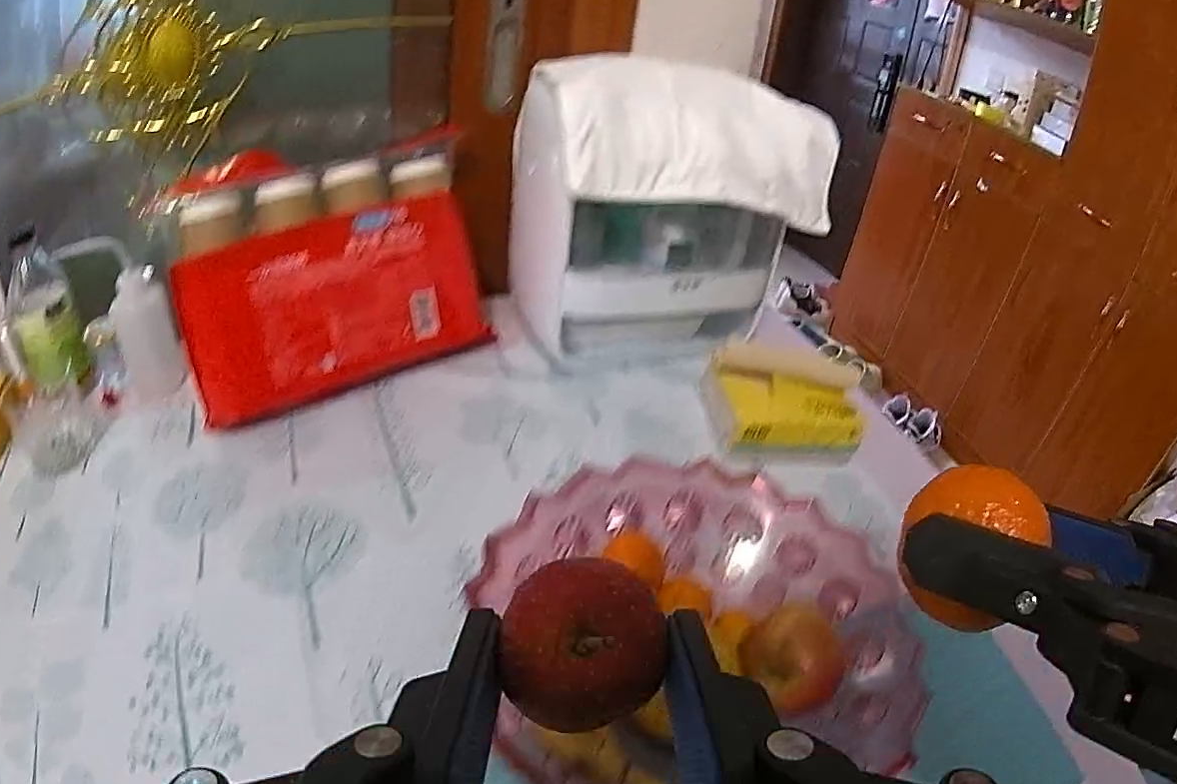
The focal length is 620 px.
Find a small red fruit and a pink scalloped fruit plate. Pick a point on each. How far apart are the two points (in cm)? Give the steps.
Small red fruit: pixel (585, 627), depth ≈ 10.4 cm
Pink scalloped fruit plate: pixel (723, 528), depth ≈ 42.4 cm
Offset in the image plane ≈ 10.5 cm
Depth offset = 42.4 − 10.4 = 32.0 cm
Straight-line distance = √(offset in the image plane² + depth offset²) = √(10.5² + 32.0²) = 33.7 cm
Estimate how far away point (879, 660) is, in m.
0.34
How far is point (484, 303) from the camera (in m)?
0.69
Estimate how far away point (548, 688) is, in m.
0.10
